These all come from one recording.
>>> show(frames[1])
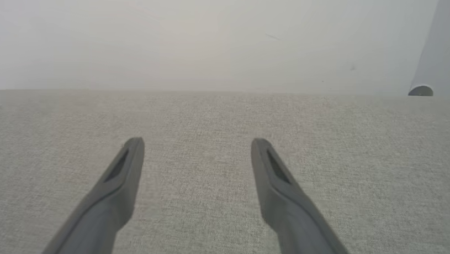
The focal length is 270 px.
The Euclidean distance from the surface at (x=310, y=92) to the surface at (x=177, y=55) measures 266 mm.
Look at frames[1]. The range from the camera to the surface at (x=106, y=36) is 516 mm.
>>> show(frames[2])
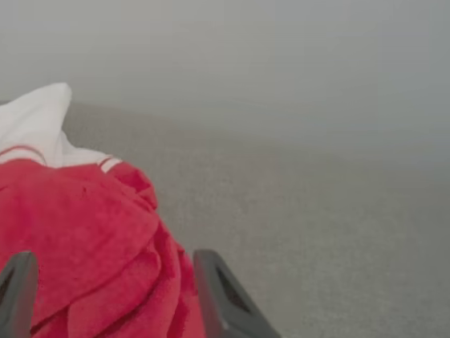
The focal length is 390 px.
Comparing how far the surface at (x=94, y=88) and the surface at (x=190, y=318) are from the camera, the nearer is the surface at (x=190, y=318).
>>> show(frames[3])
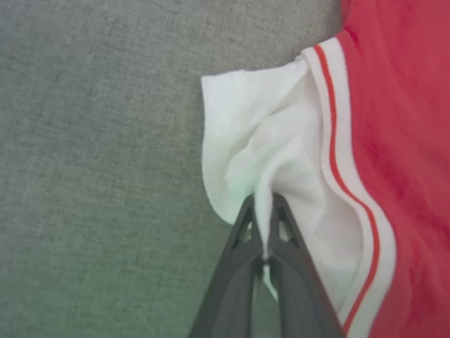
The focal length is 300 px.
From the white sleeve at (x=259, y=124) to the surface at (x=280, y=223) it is 48 mm.
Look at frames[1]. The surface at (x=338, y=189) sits 210 mm from the camera.
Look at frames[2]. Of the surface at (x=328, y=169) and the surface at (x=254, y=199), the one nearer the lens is the surface at (x=254, y=199).
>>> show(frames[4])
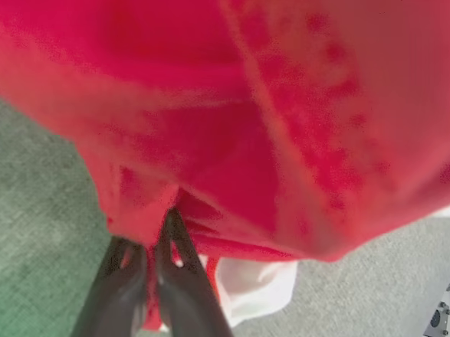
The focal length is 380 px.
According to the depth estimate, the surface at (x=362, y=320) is 161 mm from the camera.
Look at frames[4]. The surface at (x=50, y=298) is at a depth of 83 mm.
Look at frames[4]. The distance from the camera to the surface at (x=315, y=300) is 141 mm.
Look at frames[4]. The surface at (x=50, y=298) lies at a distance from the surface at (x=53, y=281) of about 4 mm.
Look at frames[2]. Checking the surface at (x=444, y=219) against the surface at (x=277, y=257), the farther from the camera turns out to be the surface at (x=444, y=219).
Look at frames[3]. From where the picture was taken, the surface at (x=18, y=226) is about 109 mm away.
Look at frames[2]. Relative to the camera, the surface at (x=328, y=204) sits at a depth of 380 mm.
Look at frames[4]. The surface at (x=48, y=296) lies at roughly 83 mm from the camera.
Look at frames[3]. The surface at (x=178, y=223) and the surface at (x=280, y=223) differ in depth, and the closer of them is the surface at (x=280, y=223).
